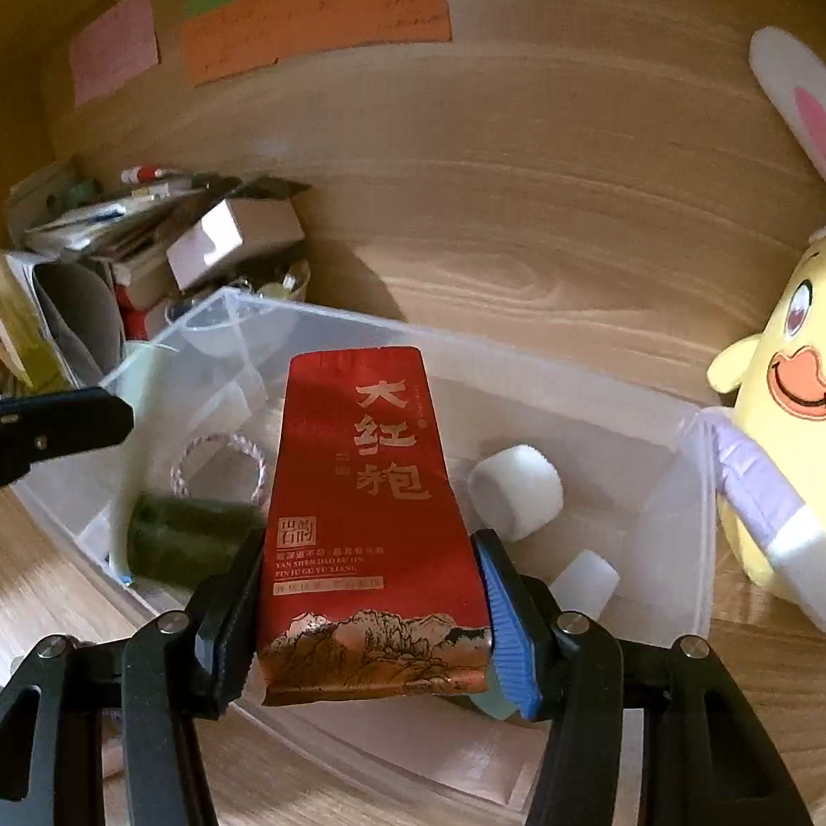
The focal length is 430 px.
Can you estimate how wide the red tea packet actually is?
A) 2.4 centimetres
B) 5.1 centimetres
-> B)
